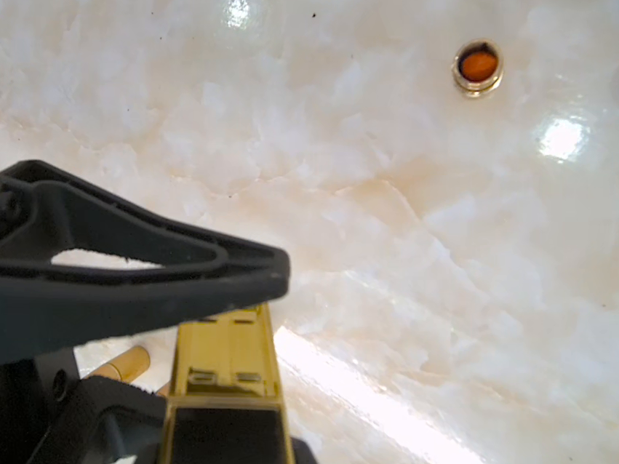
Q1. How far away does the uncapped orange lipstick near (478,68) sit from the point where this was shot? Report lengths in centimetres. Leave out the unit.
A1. 19.5

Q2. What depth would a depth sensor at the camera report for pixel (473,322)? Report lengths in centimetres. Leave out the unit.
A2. 26.3

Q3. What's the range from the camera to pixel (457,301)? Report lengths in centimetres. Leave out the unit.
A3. 26.4

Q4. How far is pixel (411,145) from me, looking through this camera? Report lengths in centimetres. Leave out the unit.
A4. 25.9

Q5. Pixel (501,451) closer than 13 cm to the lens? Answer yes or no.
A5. no

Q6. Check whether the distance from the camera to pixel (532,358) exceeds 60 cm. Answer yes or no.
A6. no

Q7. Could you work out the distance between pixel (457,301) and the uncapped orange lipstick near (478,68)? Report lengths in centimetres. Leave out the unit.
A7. 11.4

